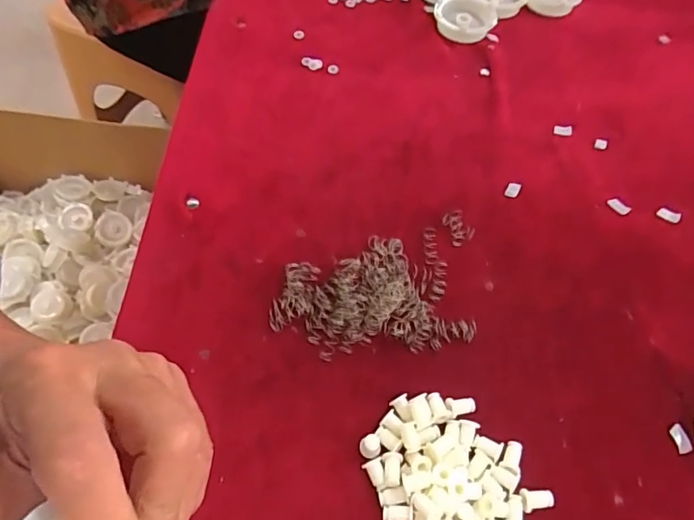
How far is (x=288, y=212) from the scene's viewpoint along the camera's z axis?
13.79 inches

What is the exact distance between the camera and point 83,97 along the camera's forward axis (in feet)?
3.191

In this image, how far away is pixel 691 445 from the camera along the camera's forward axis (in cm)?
28.0

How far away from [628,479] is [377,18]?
43.2 centimetres

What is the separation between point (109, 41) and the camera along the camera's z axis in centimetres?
76.4

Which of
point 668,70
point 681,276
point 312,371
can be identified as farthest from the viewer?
point 668,70

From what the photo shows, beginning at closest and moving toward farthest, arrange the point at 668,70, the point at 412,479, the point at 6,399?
the point at 6,399 → the point at 412,479 → the point at 668,70

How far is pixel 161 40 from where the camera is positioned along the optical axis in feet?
2.289

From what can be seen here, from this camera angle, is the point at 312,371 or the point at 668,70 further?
the point at 668,70

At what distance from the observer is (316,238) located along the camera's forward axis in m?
0.341

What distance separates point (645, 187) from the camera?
380mm

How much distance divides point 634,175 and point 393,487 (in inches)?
11.97

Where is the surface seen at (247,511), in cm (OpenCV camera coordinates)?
(-5.1, 12.9, 25.5)

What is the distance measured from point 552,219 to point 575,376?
0.119 meters

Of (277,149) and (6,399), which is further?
(277,149)

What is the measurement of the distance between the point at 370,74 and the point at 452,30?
0.104 meters

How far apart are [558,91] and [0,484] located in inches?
17.70

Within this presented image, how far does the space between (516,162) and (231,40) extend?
27.6cm

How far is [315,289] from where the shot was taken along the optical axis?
1.030ft

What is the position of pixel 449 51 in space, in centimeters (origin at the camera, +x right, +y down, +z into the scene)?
(9.5, -19.4, 46.1)

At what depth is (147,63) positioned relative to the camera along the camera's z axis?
773 millimetres

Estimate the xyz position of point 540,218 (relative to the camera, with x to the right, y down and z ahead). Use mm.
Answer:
(143, -31, 363)

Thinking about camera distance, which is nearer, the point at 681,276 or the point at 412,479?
the point at 412,479
